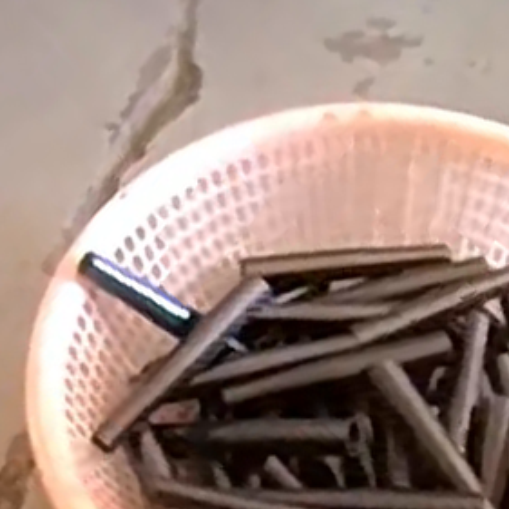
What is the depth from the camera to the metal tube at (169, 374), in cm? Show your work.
Opposite edges: (98, 447), (266, 280)
Physical size across the line of sight ~ 14.7 cm
Size in pixels = sqrt((266 - 98)**2 + (447 - 280)**2) = 237 px
Focal length ~ 1250 px
Distance = focal length * physical size / size in pixels = 1250 * 14.7 / 237 = 77.5 cm
